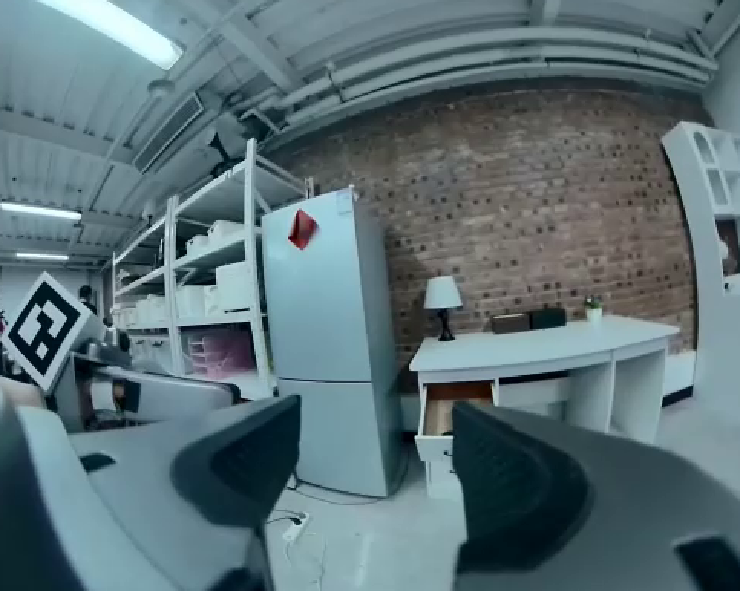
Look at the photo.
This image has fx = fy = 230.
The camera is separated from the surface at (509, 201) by one hundred twenty-four centimetres.
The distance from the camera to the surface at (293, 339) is one hundred four centimetres.
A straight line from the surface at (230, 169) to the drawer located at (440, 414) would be one hundred seventy-three centimetres long.
